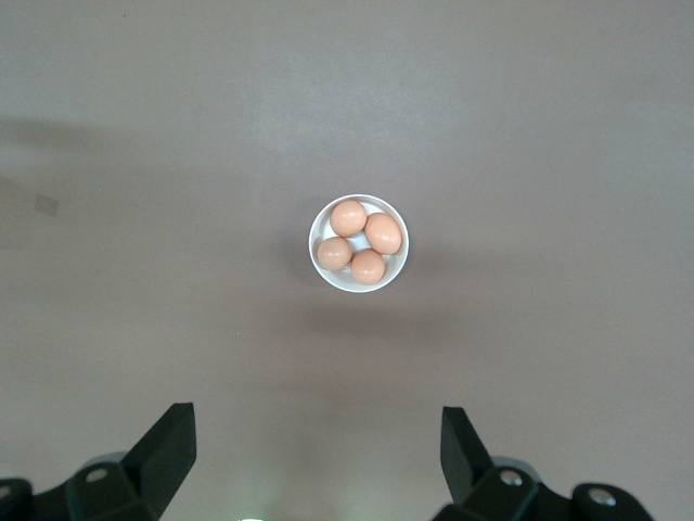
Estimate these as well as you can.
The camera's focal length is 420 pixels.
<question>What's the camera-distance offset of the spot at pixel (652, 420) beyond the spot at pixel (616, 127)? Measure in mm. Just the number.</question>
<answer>81</answer>
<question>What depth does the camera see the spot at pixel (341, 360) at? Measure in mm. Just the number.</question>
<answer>588</answer>
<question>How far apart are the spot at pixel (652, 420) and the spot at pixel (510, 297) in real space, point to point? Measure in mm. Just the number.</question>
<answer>282</answer>
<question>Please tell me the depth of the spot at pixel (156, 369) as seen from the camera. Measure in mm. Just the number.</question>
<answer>599</answer>
